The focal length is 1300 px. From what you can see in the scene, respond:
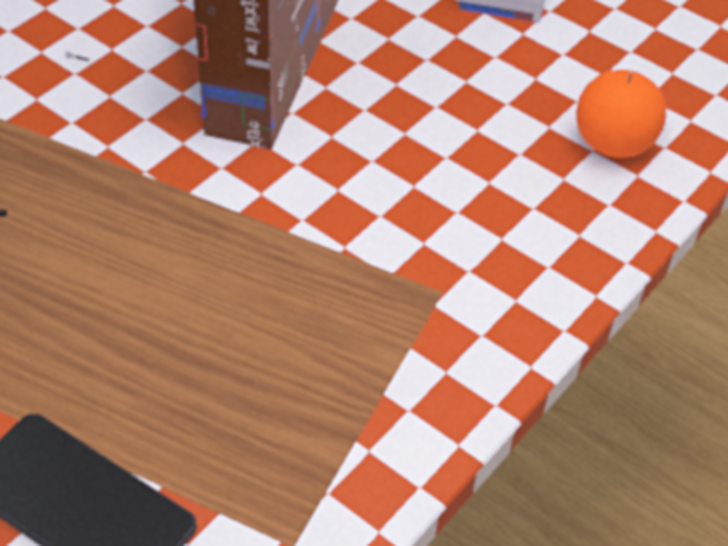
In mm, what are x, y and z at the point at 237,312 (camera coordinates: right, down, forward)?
(-89, 28, 913)

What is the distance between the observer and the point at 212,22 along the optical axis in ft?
3.07

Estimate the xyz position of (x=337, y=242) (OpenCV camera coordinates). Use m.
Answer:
(-0.020, -0.022, 0.959)

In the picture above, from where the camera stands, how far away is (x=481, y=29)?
3.688ft

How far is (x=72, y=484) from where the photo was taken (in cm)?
81.0

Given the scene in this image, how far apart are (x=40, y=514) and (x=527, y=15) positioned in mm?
605

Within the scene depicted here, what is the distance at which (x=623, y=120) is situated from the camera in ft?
3.21

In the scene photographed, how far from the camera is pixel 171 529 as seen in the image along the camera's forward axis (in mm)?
792

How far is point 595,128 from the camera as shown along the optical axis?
99.2 centimetres

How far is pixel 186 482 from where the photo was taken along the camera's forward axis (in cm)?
82.3

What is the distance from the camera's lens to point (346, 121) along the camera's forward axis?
3.422 ft

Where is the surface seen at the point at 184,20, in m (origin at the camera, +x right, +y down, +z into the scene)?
(-0.155, -0.219, 1.118)

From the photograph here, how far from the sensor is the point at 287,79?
3.332 feet
